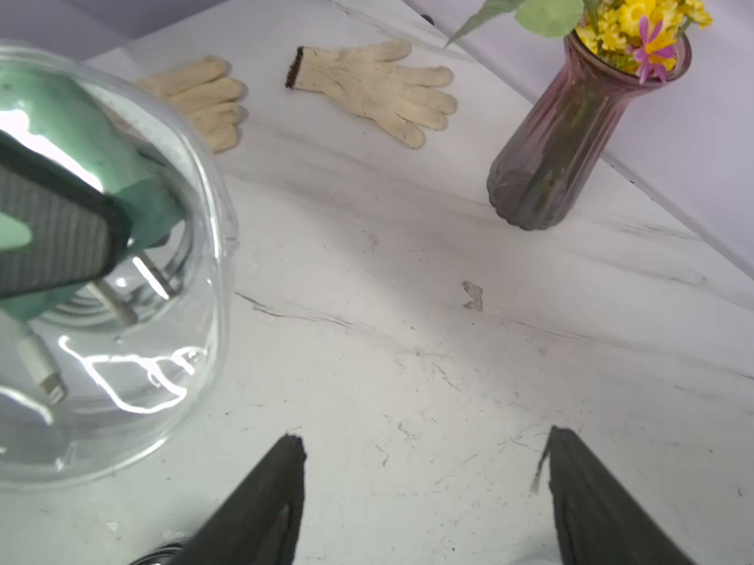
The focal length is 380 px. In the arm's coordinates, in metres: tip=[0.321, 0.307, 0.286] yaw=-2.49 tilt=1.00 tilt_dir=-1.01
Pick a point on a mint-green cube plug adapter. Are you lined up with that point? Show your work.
Mint-green cube plug adapter: at (65, 123)
Where the gripper would land, going straight down: (376, 468)
Offset right in the image ~ -0.090 m
Offset up in the image ~ 0.060 m
Image right, in the arm's axes = (cos(yaw), sin(yaw)) = (cos(-2.49), sin(-2.49)) = (-0.795, -0.606)
Image up, in the arm's axes = (-sin(yaw), cos(yaw)) = (0.606, -0.795)
Move = offset right * image right + offset up * image up = -0.090 * (-0.795, -0.606) + 0.060 * (0.606, -0.795) = (0.108, 0.007) m
Target = tip + move = (0.321, 0.307) + (0.108, 0.007) = (0.429, 0.314) m
Distance to move = sqrt(0.108**2 + 0.007**2) = 0.108 m
Lined up (within 0.02 m)? 0.108 >= 0.02, so no
